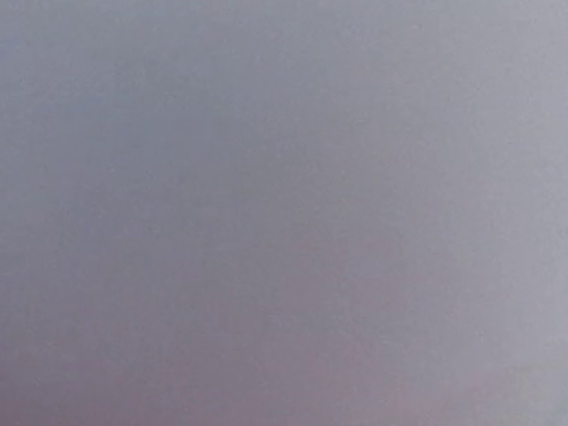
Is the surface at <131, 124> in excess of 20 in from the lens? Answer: No.
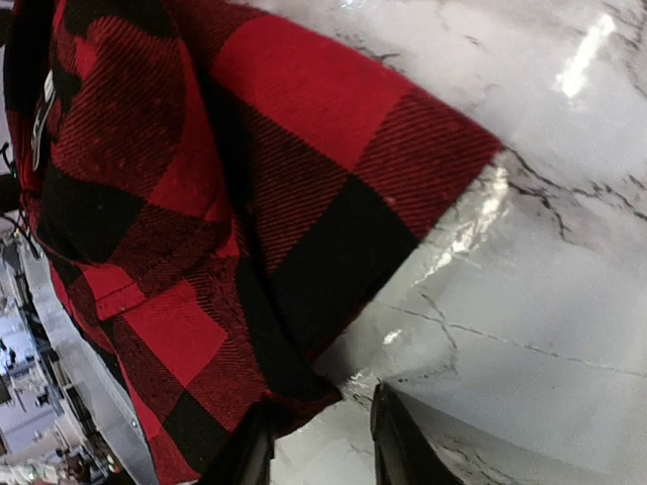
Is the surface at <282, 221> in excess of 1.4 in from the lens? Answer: Yes.
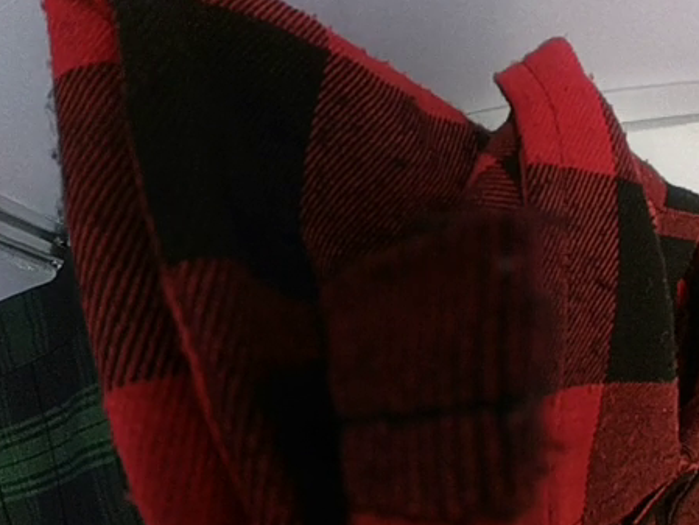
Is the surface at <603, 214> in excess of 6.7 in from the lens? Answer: No.
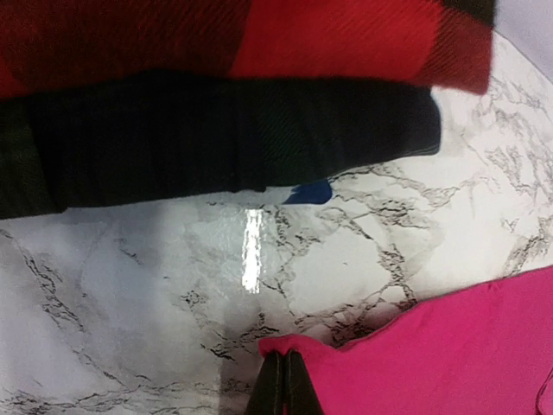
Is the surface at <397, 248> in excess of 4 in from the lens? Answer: Yes.
